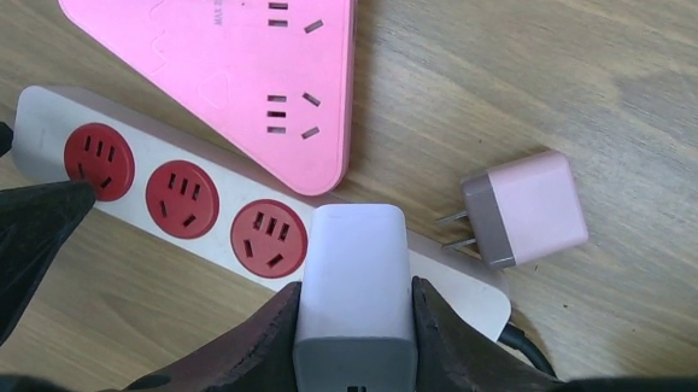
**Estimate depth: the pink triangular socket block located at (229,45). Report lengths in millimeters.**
about 189 mm

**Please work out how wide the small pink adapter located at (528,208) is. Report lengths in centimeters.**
about 4.3 cm

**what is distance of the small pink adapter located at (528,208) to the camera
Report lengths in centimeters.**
about 19.3 cm

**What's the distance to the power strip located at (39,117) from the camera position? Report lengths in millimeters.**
about 222 mm

